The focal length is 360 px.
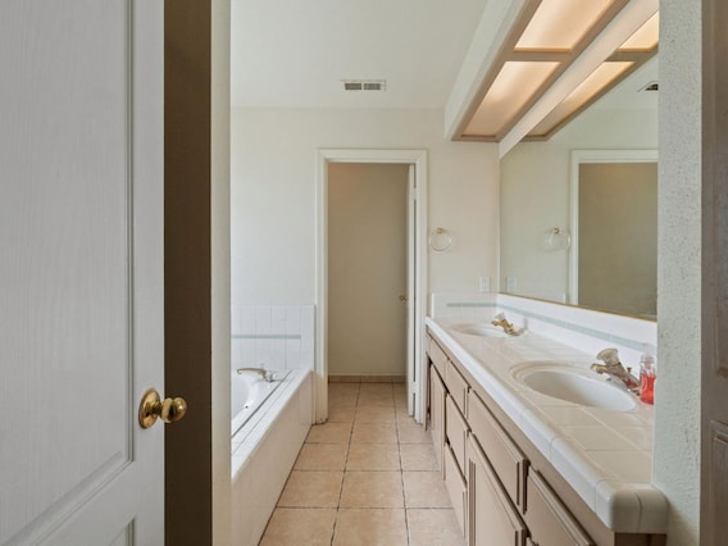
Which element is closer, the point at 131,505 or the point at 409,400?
the point at 131,505

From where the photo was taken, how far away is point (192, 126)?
1011 mm

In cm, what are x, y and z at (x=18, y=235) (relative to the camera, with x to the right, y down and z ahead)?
(-42, -5, 46)

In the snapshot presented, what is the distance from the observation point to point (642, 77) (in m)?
1.30

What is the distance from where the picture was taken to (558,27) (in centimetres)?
148

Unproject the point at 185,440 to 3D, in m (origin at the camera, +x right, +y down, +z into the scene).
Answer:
(-0.49, 0.46, 1.03)

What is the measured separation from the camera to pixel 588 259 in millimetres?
1641

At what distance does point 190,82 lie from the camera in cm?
101

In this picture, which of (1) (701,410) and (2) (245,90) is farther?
(2) (245,90)

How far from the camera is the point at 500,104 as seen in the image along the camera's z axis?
2.22 m

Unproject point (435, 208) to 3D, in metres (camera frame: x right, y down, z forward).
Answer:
(0.58, -0.52, 2.87)

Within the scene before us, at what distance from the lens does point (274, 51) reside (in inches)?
88.7

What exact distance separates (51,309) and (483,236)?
274 cm

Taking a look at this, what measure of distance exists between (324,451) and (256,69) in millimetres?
2621

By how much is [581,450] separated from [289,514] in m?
1.67

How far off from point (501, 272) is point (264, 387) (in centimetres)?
195

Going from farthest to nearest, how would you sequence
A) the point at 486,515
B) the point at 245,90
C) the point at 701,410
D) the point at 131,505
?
the point at 245,90, the point at 486,515, the point at 131,505, the point at 701,410

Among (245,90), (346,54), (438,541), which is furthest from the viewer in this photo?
(245,90)

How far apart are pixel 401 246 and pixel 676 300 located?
3.50 meters

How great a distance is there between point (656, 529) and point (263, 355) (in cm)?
275

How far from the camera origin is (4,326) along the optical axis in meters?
0.45

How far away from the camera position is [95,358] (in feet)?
1.94

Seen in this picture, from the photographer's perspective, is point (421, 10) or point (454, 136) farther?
point (454, 136)
